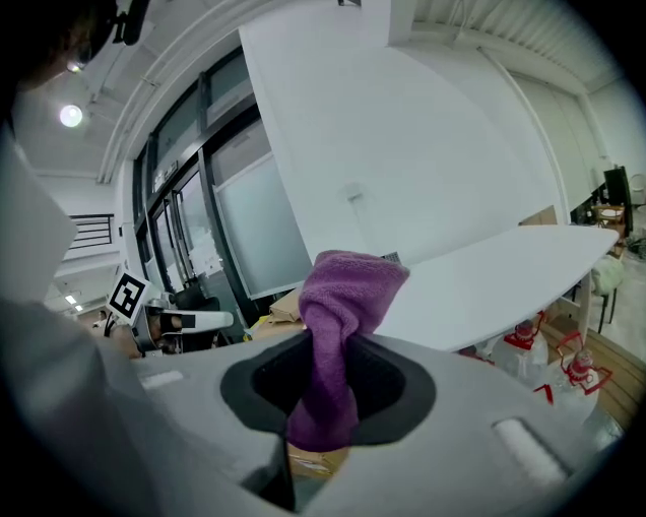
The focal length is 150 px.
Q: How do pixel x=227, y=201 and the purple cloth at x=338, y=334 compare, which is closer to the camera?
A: The purple cloth at x=338, y=334
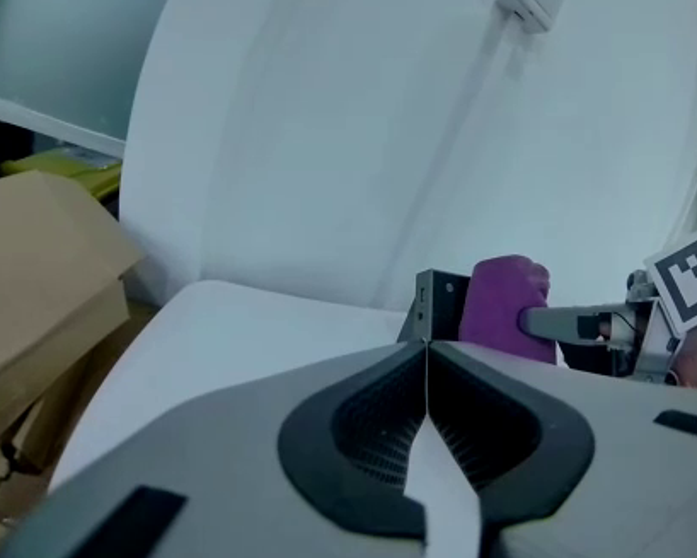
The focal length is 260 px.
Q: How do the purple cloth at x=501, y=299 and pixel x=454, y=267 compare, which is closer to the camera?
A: The purple cloth at x=501, y=299
